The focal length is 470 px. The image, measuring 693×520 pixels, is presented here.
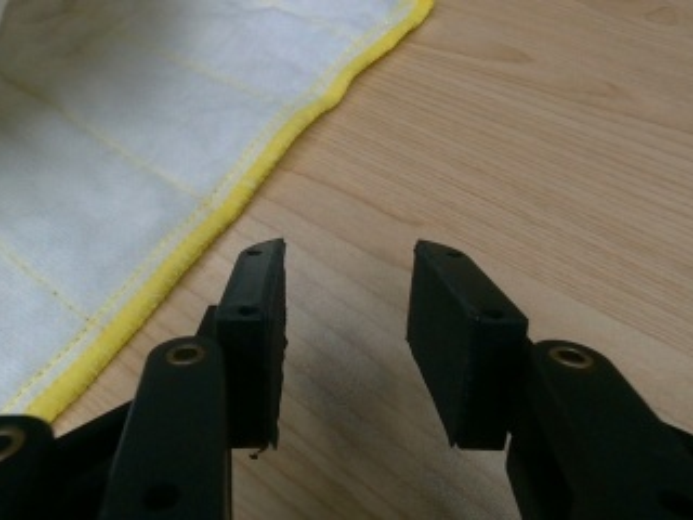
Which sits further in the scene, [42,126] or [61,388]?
[42,126]

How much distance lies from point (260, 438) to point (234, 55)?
0.146 metres

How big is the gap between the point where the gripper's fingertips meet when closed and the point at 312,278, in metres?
0.020

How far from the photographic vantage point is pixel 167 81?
165 millimetres

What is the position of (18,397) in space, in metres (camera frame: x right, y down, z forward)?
(-0.077, 0.032, 0.103)

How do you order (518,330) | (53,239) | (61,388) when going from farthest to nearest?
(53,239) > (61,388) > (518,330)

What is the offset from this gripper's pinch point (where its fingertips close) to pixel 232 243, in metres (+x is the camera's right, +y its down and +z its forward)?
(-0.031, -0.011, 0.022)

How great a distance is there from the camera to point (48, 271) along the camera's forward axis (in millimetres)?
123

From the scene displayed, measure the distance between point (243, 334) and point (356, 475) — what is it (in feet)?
0.185

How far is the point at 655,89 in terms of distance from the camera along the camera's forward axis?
183 mm

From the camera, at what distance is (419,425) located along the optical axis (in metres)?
0.113

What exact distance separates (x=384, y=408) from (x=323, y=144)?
0.087m

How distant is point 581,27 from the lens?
0.662 feet

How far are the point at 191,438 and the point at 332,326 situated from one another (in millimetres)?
75

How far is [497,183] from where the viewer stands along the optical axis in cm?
15.4

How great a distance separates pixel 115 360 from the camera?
114 millimetres

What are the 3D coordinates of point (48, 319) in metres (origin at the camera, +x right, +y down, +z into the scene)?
(-0.077, 0.015, 0.115)

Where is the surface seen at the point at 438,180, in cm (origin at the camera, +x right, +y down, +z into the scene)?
(2.9, -2.5, 15.3)

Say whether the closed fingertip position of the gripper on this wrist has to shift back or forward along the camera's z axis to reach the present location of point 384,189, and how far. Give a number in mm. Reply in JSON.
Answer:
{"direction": "forward", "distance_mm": 37}

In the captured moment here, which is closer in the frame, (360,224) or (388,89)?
(360,224)

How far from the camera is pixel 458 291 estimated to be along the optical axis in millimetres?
76

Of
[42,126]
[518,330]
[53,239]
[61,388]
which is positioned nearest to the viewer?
[518,330]

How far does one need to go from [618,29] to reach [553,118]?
0.066m

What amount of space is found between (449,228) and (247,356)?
0.297 ft

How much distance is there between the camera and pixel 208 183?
14.3cm

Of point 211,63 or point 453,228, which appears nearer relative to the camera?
point 453,228

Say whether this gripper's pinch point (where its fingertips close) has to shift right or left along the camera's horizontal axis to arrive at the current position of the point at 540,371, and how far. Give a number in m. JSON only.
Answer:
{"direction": "right", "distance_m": 0.027}
